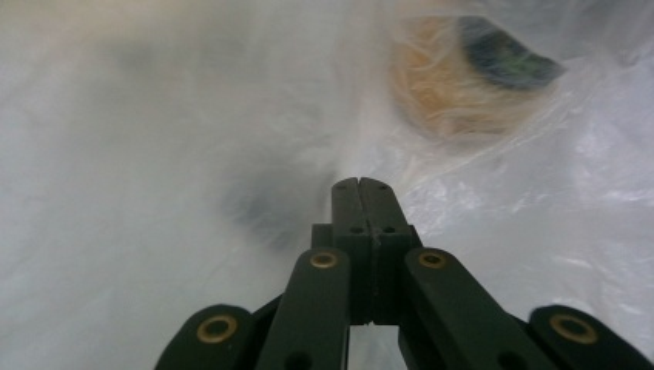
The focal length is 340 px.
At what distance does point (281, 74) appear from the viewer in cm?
14.1

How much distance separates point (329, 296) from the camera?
2.38 inches

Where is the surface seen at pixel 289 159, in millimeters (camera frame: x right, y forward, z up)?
(-16, 139, 11)

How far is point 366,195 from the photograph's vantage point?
0.335 feet

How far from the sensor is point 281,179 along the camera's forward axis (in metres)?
0.14

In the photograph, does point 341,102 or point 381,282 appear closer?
point 381,282

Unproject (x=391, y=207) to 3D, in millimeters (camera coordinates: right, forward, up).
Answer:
(18, 93, -6)

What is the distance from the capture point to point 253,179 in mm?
133

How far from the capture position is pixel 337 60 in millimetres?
145

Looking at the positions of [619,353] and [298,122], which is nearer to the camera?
[619,353]

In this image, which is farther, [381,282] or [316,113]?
[316,113]

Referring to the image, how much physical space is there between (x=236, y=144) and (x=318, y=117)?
0.119ft

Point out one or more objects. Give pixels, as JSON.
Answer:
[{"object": "blurred orange bottle", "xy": [454, 85]}, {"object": "film", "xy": [429, 188]}]

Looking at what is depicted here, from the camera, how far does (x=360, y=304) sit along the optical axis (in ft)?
0.26

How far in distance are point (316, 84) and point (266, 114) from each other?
2.6 centimetres

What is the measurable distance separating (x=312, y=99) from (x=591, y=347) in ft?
0.40

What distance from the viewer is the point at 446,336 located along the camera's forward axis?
0.05m
